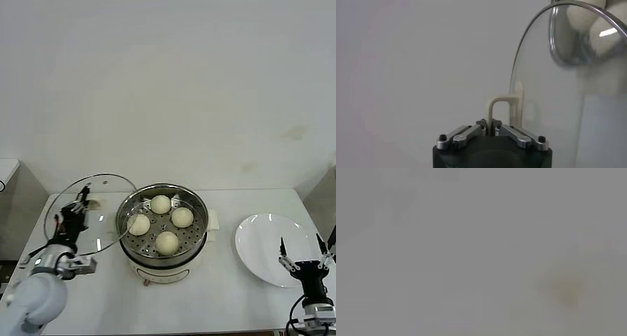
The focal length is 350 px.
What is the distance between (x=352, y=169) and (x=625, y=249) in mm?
527

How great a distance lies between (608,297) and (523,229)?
0.693 ft

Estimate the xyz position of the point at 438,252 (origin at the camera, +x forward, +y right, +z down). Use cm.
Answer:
(64.7, -7.6, 0.2)

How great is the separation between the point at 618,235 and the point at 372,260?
1.521 feet

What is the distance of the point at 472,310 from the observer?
2.102ft

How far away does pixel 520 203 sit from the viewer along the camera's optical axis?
0.66 meters

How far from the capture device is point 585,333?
2.125 ft

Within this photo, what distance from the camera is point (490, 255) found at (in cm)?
65.1

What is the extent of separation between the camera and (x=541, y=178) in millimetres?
667

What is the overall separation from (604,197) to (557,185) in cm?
9.5

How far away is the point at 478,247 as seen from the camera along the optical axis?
651 mm

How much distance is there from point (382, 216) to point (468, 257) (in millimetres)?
169

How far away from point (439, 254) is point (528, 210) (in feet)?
0.61

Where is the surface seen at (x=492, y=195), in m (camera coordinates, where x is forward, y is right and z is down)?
(0.660, 0.022, -0.103)

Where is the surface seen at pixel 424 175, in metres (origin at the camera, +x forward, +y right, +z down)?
(0.660, -0.100, -0.137)

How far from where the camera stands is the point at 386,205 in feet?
2.15

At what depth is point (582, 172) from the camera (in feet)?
2.21

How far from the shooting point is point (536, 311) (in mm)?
647
